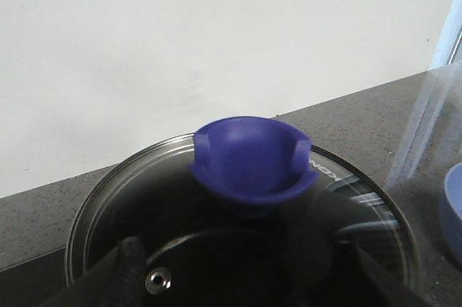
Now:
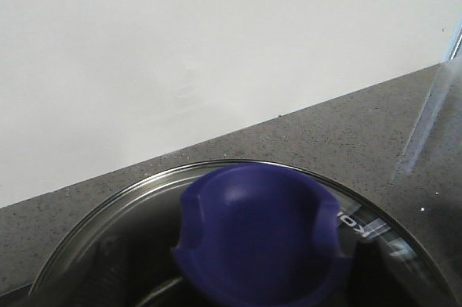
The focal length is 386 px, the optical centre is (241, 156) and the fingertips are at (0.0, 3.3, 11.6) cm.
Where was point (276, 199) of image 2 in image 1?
[263, 140]
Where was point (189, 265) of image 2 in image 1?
[201, 175]
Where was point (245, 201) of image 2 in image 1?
[242, 143]
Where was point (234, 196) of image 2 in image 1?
[232, 138]
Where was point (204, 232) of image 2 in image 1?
[211, 159]
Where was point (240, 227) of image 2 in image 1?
[235, 157]
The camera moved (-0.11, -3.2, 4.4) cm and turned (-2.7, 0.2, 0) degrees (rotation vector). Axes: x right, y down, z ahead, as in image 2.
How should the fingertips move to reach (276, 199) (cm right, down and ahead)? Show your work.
Same point in image 1: (263, 140)
Lens distortion: small
Without the rotation = (263, 140) rotated by (2.7, -0.2, 0) degrees = (262, 122)
Shift in y = 122 - 199 = -77 px
Pixels from centre = 122 - 156 = -34 px
Depth = (focal length * move down - pixels from centre * move ahead) / shift = (386 * (-3.2) - (-34) * 4.4) / (-77) = (-1235.2 - (-149.6)) / (-77) = -1085.6 / (-77) = 14.1 cm
Right of the camera = (x - centre x) * depth / focal length = (276 - 241) * 14.1 / 386 = 1.3 cm
Down from the camera = (y - centre y) * depth / focal length = (199 - 156) * 14.1 / 386 = 1.6 cm
From the fingertips = (right, down, depth) - fingertips = (1.3, 1.6, 14.1) - (0.0, 3.3, 11.6) = (1.3, -1.7, 2.5) cm
Between the fingers? no
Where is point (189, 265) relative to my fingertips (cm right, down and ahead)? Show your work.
Same point in image 1: (201, 175)
Lens distortion: small
Without the rotation = (201, 175) rotated by (2.7, -0.2, 0) degrees = (200, 157)
Shift in y = 157 - 265 = -108 px
Pixels from centre = 157 - 156 = 1 px
Depth = (focal length * move down - pixels from centre * move ahead) / shift = (386 * (-3.2) - 1 * 4.4) / (-108) = (-1235.2 - 4.4) / (-108) = -1239.6 / (-108) = 11.5 cm
Right of the camera = (x - centre x) * depth / focal length = (189 - 241) * 11.5 / 386 = -1.5 cm
Down from the camera = (y - centre y) * depth / focal length = (265 - 156) * 11.5 / 386 = 3.2 cm
From the fingertips = (right, down, depth) - fingertips = (-1.5, 3.2, 11.5) - (0.0, 3.3, 11.6) = (-1.5, -0.1, -0.1) cm
Between the fingers? yes
